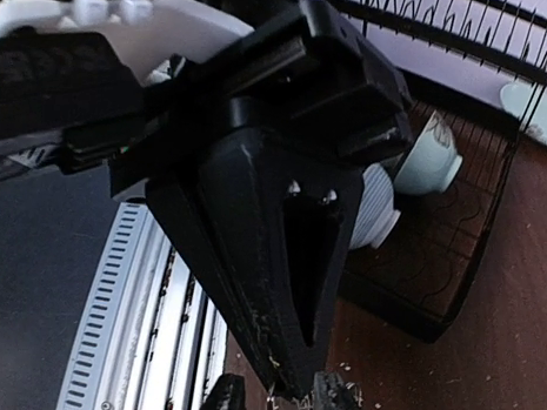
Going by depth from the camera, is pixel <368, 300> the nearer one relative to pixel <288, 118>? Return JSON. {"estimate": false}
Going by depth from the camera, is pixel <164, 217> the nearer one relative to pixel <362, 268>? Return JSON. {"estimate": true}
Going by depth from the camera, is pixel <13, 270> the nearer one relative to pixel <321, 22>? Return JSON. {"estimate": false}
